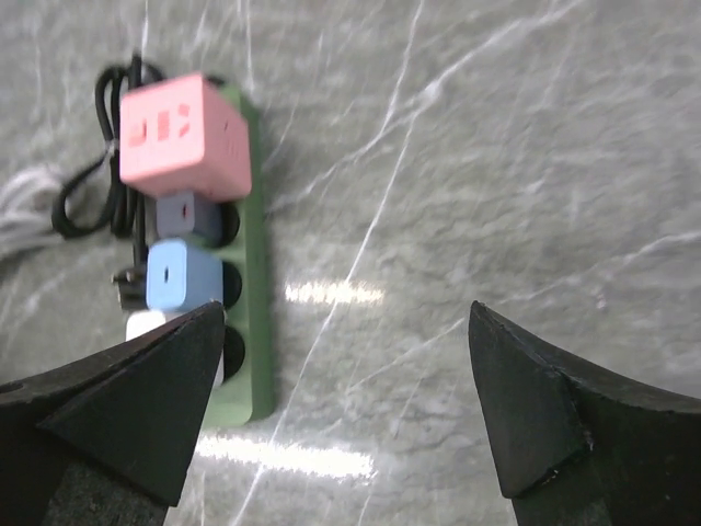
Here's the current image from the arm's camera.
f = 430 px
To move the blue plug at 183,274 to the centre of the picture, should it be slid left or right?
right

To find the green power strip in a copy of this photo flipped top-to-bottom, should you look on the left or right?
left

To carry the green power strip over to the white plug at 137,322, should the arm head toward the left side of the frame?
yes

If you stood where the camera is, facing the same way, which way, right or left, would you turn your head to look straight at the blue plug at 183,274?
left

